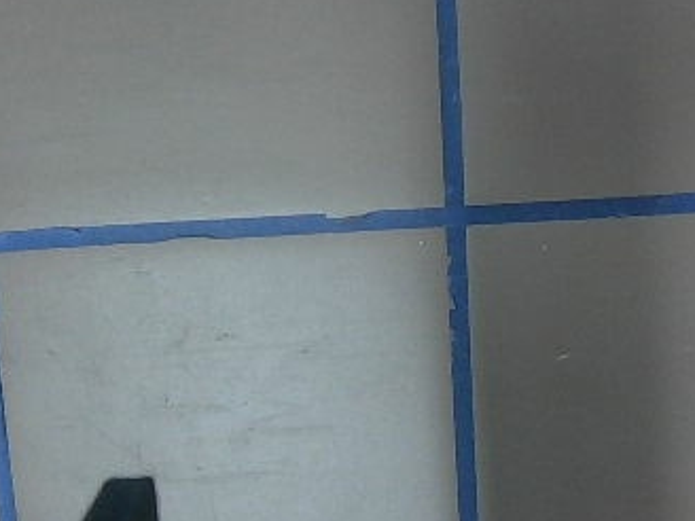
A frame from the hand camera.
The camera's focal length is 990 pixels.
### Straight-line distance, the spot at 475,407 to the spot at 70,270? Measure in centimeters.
It's about 21.4 cm.

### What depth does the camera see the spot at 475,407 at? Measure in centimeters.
It's about 49.8 cm away.

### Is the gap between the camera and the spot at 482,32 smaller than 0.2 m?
no

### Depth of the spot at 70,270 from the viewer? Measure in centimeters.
The camera is 50.1 cm from the spot at 70,270.

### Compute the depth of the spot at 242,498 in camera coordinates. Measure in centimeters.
51.3 cm or so.

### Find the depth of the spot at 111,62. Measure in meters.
0.484 m.

